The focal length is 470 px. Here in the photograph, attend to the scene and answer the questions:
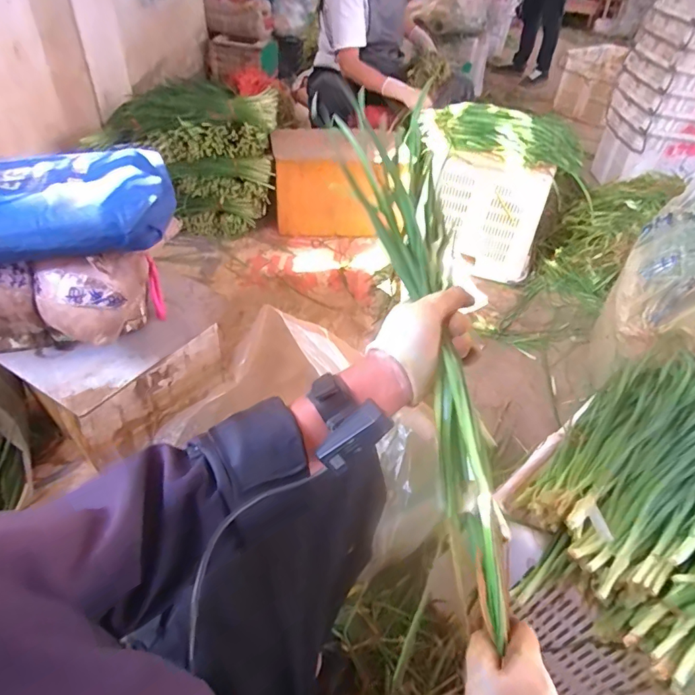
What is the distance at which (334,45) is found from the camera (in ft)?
6.81

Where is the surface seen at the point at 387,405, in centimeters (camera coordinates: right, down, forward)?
(3.9, 5.7, 46.1)

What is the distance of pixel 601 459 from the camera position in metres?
0.68

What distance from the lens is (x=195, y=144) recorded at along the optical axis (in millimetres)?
1653

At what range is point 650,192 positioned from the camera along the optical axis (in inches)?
75.58

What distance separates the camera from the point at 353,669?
780mm

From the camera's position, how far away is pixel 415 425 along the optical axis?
0.98 m

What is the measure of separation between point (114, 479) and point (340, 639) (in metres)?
0.58

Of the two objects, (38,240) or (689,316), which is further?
(689,316)

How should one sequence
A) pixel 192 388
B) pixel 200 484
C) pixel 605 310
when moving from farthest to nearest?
pixel 605 310
pixel 192 388
pixel 200 484

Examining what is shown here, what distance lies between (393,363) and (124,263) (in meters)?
0.60

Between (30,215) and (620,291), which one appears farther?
(620,291)

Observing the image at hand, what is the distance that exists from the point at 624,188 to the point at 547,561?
1934 millimetres

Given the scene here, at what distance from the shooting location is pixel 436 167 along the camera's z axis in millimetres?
1657

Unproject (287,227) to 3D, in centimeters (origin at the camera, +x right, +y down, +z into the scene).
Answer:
(-23.4, -47.0, 184.4)

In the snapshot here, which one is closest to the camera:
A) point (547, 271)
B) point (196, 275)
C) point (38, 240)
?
point (38, 240)

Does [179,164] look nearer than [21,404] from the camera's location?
No

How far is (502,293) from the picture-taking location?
176.3cm

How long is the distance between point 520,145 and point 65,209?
155.7 cm

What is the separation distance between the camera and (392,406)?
1.527 ft

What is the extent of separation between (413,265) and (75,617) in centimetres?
41.8

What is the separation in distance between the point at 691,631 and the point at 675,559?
0.222 feet

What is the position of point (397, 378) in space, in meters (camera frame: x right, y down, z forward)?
(0.047, 0.029, 0.444)
